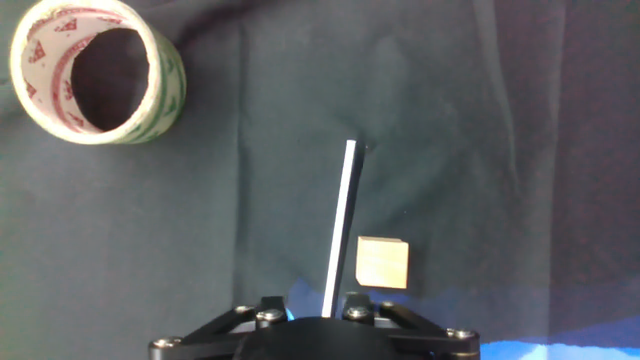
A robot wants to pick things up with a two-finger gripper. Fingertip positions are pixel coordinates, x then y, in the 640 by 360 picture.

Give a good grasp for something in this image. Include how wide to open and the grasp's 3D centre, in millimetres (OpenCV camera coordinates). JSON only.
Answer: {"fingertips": [[341, 258], [417, 261]], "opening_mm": 53, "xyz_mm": [39, 59, 315]}

